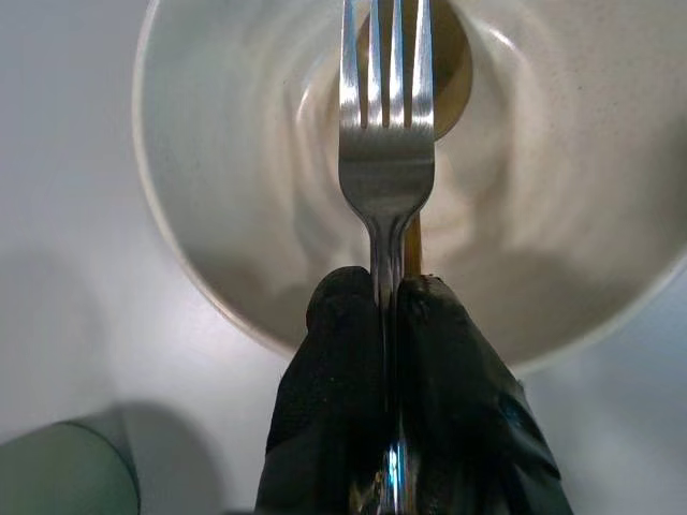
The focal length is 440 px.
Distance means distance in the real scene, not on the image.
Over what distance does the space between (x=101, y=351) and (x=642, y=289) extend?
0.228 metres

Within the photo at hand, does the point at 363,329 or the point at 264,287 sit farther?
the point at 264,287

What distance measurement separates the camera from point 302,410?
0.063 meters

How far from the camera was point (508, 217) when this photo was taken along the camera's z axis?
0.476 feet

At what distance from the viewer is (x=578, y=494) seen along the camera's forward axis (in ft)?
0.510

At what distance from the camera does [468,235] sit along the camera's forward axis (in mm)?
149

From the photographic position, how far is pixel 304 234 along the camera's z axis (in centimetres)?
15.0

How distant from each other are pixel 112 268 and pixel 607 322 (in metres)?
0.209

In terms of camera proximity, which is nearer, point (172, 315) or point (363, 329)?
point (363, 329)

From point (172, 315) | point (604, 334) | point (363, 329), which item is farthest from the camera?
point (172, 315)

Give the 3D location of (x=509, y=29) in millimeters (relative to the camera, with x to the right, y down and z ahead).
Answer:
(55, -76, 144)

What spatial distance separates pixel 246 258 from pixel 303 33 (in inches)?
3.07

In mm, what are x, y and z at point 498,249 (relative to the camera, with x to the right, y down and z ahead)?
(50, -3, 143)

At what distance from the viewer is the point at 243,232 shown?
0.142 meters

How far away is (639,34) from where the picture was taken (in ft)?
0.401

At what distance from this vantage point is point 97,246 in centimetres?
21.4

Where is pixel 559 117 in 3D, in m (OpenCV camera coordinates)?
(0.070, -0.046, 0.142)

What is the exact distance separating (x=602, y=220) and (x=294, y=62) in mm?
109

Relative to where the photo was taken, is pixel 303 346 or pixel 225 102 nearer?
pixel 303 346

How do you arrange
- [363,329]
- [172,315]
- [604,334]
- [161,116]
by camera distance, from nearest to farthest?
[363,329]
[604,334]
[161,116]
[172,315]

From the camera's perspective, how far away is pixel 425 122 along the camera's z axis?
0.348 ft

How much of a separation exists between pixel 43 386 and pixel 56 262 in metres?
0.067

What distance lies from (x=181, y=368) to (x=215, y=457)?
0.146 feet
